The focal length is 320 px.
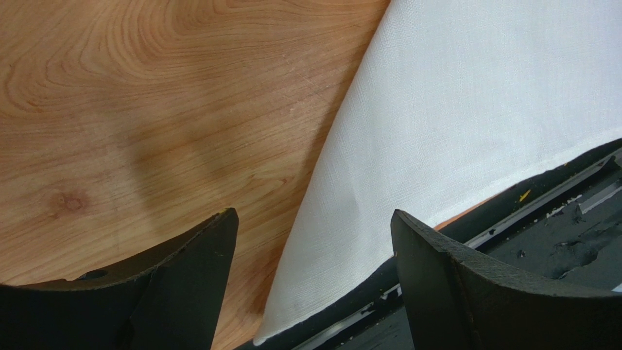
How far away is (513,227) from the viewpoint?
0.816 ft

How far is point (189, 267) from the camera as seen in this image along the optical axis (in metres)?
0.093

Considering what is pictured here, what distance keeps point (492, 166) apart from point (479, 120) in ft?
0.120

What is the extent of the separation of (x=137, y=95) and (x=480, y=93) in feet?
0.651

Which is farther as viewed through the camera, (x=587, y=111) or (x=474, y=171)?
(x=587, y=111)

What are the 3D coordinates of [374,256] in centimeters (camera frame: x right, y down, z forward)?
(3.8, 5.1, 20.4)

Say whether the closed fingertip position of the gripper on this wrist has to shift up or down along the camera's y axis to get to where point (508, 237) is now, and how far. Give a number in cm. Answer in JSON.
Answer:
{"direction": "down", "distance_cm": 2.7}

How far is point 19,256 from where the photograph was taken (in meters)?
0.141

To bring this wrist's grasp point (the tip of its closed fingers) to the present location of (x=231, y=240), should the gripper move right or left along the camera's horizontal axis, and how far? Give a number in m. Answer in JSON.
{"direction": "left", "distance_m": 0.037}

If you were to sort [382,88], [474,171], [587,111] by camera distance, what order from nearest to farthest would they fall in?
1. [382,88]
2. [474,171]
3. [587,111]

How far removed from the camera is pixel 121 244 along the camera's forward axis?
15.4 centimetres

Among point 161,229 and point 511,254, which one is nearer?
point 161,229

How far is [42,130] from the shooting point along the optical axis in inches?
5.26

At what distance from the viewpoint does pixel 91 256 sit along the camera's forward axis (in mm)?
150

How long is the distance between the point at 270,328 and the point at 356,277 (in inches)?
2.41

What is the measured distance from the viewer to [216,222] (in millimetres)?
121

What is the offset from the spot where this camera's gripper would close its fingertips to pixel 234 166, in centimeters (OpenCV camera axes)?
(-4.1, -2.5, 1.4)

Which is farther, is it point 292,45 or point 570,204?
point 570,204

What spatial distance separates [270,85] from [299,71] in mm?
17

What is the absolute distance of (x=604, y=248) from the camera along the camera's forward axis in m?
0.278

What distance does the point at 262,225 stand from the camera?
0.575ft

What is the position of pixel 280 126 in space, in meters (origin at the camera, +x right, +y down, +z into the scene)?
(-0.019, -0.027, 0.167)

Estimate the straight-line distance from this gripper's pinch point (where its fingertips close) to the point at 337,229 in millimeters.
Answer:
46

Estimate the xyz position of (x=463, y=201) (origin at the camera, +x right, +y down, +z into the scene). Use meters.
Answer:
(0.103, 0.016, 0.219)

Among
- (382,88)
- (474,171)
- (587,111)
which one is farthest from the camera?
(587,111)

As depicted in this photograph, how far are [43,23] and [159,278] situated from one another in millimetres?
124

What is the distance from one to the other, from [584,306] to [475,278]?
0.095ft
